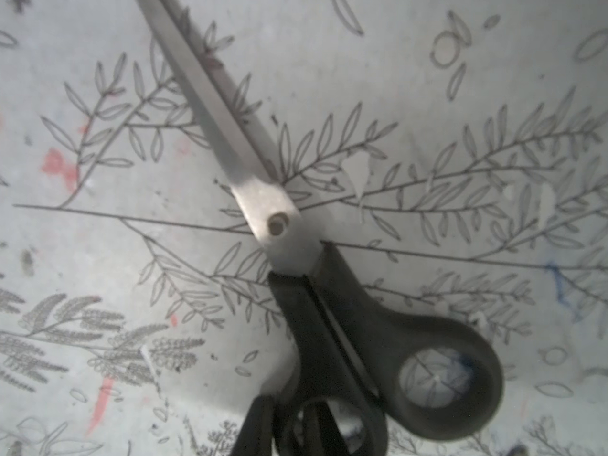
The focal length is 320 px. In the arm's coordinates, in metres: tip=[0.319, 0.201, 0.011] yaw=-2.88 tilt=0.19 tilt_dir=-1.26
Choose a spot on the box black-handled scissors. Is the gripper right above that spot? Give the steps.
Box black-handled scissors: at (328, 300)
Spot straight below the gripper: (289, 412)
Error right in the picture ≈ 0.009 m
Error up in the picture ≈ 0.038 m
Picture right, in the arm's axes = (cos(yaw), sin(yaw)) = (cos(-2.88), sin(-2.88)) = (-0.966, -0.259)
Picture up, in the arm's axes = (-sin(yaw), cos(yaw)) = (0.259, -0.966)
Move = error right × picture right + error up × picture up = 0.009 × (-0.966, -0.259) + 0.038 × (0.259, -0.966) = (0.001, -0.039) m
New position = tip + move = (0.319, 0.201) + (0.001, -0.039) = (0.320, 0.162) m
Distance to move = √(0.001² + (-0.039)²) = 0.039 m
Lined up (within 0.02 m)? 0.039 ≥ 0.02, so no
